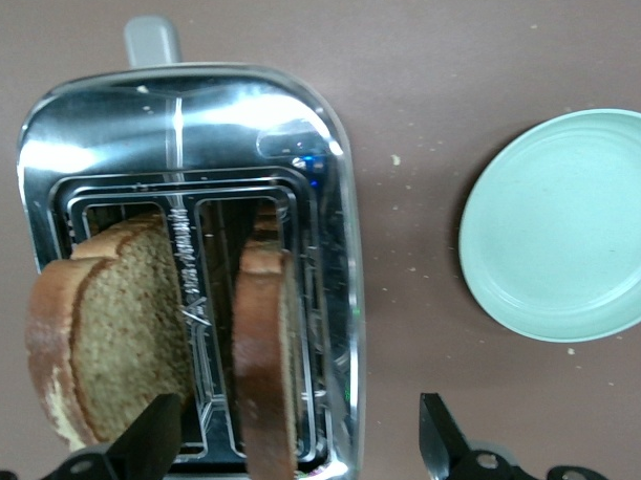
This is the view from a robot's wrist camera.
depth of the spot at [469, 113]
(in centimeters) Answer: 33.3 centimeters
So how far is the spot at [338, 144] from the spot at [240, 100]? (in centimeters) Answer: 4.3 centimeters
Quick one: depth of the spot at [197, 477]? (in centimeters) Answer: 22.0 centimeters
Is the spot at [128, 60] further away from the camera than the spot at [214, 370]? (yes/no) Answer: Yes
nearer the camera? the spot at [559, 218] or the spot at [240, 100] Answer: The spot at [240, 100]
